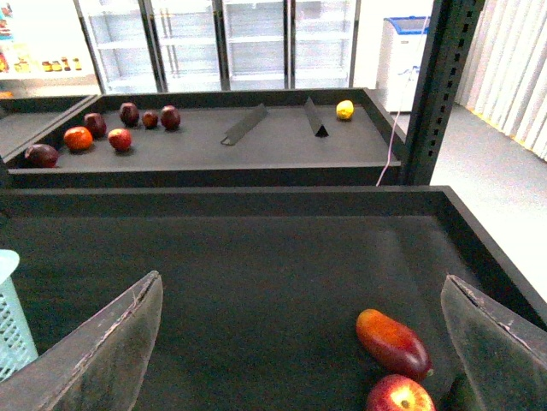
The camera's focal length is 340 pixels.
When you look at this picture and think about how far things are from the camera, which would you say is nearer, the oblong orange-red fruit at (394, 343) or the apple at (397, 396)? apple
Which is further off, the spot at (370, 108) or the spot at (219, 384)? spot at (370, 108)
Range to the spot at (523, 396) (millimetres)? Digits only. 72
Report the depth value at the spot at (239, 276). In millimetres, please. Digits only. 662
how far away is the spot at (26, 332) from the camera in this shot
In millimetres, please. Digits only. 437
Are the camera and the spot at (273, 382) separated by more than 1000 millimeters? No
